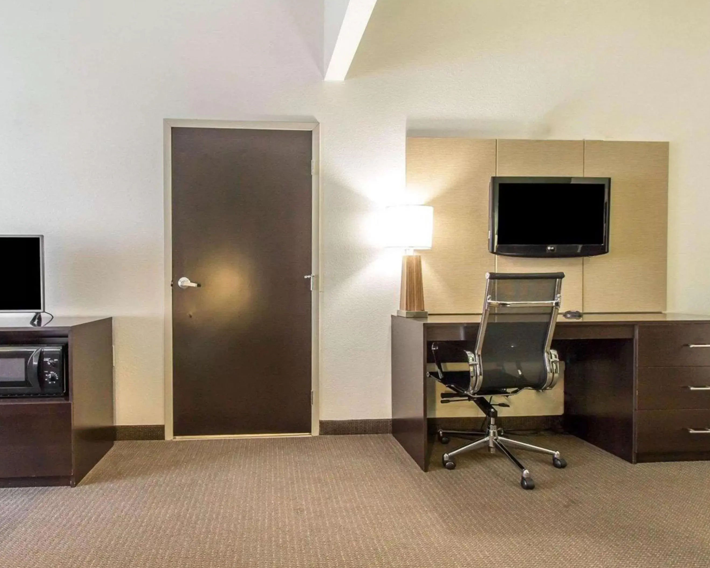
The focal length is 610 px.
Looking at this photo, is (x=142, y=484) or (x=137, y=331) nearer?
(x=142, y=484)

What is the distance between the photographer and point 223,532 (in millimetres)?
2442

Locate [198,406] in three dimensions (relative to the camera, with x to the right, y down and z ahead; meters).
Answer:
(-0.99, 0.78, 3.88)

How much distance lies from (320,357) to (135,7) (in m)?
2.43

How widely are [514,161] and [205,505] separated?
272 cm

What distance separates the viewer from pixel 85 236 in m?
3.78

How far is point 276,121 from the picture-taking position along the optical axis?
3908mm

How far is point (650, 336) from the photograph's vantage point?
130 inches

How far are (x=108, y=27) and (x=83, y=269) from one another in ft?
4.84

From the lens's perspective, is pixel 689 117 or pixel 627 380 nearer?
pixel 627 380

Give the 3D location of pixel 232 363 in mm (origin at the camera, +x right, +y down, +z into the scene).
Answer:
(-773, 505, 3891)

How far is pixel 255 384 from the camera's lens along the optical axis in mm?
3902

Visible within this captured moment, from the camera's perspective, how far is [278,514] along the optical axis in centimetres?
263

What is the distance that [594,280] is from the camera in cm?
396

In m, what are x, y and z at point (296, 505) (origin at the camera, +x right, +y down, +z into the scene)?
(-0.26, 0.99, 2.73)

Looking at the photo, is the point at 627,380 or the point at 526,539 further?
the point at 627,380

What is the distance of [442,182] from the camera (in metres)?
3.90

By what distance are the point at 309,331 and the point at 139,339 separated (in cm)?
105

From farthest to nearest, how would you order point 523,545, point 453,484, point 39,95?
point 39,95 → point 453,484 → point 523,545

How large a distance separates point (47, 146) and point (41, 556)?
2.46m

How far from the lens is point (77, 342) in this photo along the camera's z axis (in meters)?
3.14

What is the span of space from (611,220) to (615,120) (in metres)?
0.69

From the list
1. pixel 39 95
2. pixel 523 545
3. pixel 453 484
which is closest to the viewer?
pixel 523 545
